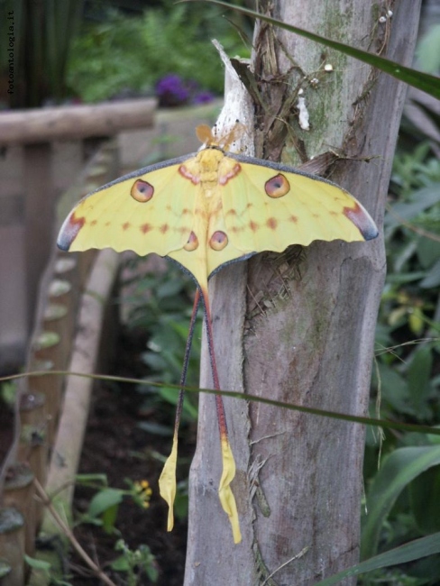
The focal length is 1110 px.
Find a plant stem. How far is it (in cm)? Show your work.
Location: (71, 535)
Opposite edges: (33, 480), (107, 585)
Span in the image = √((107 − 33)² + (585 − 480)²) = 128 px
Actual span ≈ 11.0 cm
Distance from the camera = focal length × actual span ÷ span in the image = 1110 × 11.0 ÷ 128 = 95.4 cm
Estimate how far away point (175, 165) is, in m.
0.732
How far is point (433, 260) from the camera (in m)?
1.273
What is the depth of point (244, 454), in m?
0.764
